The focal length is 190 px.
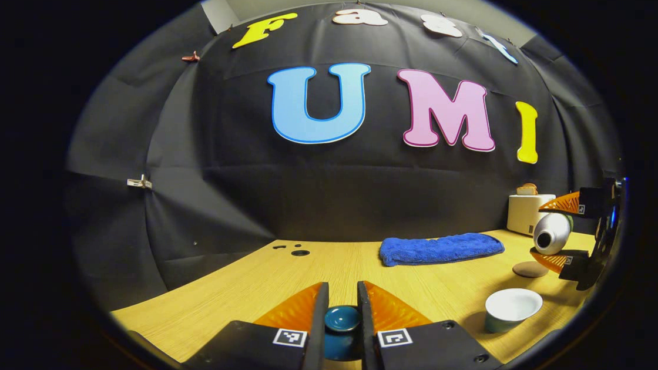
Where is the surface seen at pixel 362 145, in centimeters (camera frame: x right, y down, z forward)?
(9.9, -13.6, 55.3)

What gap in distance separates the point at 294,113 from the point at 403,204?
1.577 feet

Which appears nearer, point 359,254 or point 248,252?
point 359,254

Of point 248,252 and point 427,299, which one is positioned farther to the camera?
point 248,252

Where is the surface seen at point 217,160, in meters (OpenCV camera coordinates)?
(-0.410, -0.109, 0.603)

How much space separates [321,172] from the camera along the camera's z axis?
579 mm

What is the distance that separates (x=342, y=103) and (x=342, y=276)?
1.773 ft

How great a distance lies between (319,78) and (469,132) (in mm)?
547

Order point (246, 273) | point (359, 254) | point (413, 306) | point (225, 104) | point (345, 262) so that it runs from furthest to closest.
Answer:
point (225, 104) → point (359, 254) → point (345, 262) → point (246, 273) → point (413, 306)

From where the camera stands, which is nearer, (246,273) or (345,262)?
(246,273)

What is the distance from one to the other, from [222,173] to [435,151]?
2.402 ft

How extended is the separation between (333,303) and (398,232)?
409mm

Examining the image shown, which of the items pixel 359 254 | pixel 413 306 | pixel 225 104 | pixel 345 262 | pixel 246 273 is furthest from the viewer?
pixel 225 104

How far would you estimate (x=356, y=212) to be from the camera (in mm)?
586

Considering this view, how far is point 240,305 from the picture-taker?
209mm

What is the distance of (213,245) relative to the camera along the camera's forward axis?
0.57 metres

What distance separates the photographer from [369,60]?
51.6 centimetres

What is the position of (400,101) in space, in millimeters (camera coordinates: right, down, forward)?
(224, -312, 521)

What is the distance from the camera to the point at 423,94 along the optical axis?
503 millimetres

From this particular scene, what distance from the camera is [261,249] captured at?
1.730 feet

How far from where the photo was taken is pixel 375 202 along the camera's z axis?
0.57 m

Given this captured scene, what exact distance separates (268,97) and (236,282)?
615 millimetres

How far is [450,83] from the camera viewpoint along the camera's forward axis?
48.2 centimetres
